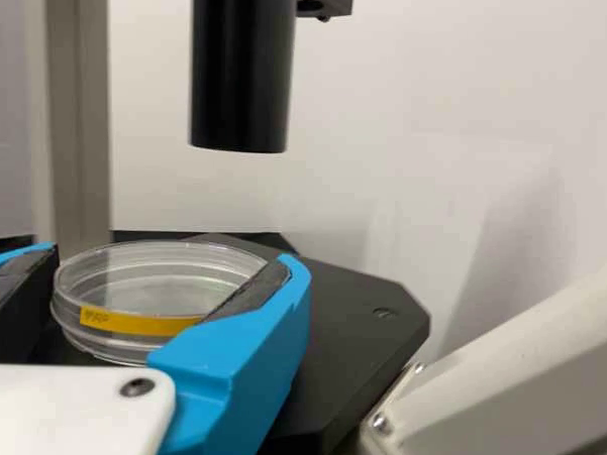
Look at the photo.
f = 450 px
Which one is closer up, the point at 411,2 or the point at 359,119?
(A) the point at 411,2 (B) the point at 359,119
A
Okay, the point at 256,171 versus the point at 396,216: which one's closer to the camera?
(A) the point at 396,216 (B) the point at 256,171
A
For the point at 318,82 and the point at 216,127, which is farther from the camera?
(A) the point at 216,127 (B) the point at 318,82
B
